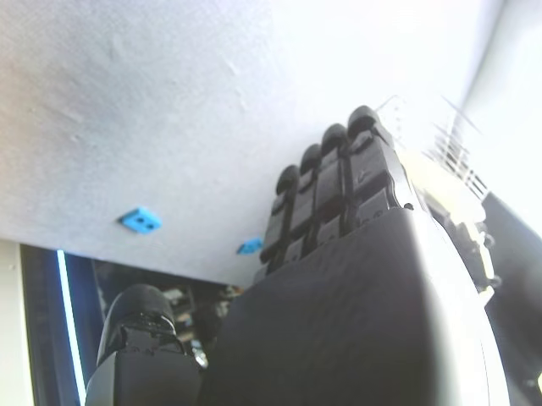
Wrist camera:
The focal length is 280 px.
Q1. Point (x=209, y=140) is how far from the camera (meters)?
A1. Approximately 0.292 m

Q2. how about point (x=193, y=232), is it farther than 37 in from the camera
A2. No

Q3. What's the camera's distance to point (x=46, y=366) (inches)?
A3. Approximately 16.6 in

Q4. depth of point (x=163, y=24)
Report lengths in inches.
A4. Approximately 7.4 in

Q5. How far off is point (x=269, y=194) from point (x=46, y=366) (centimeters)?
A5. Approximately 44.0 cm

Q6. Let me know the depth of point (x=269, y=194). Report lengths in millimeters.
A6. Approximately 438 mm

